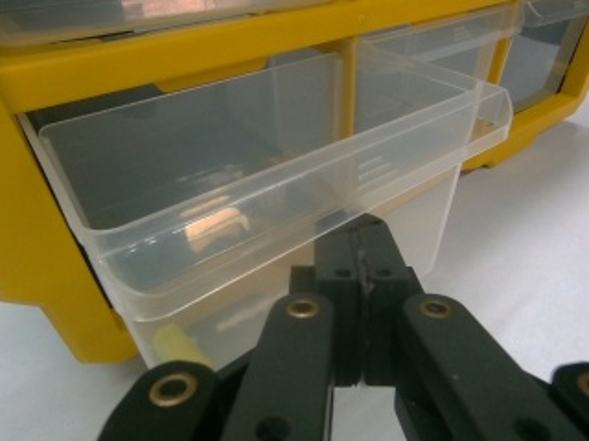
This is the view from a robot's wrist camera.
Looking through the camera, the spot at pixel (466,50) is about 20 centimeters away.
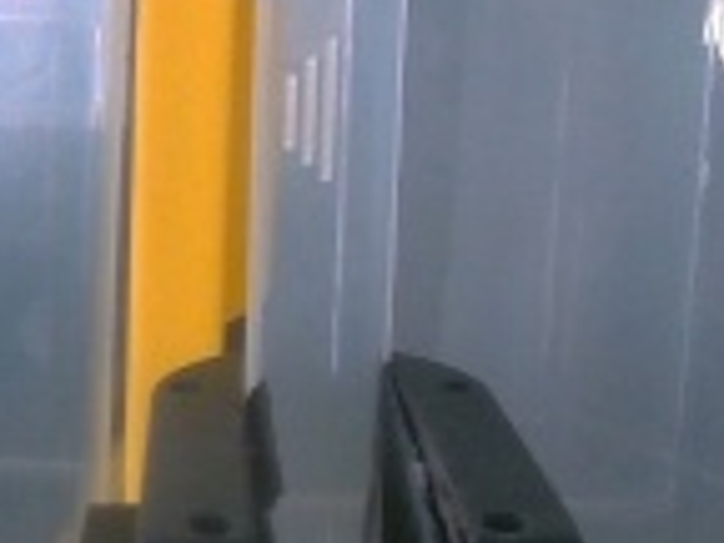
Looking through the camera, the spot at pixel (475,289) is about 14 centimeters away.
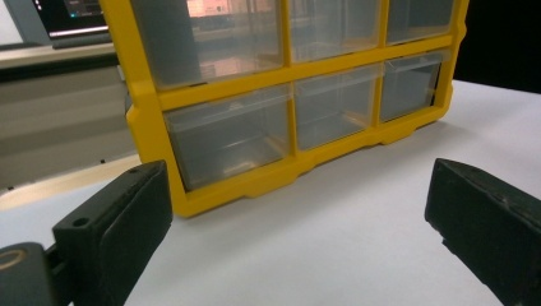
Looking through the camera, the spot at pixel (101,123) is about 122 centimeters away.
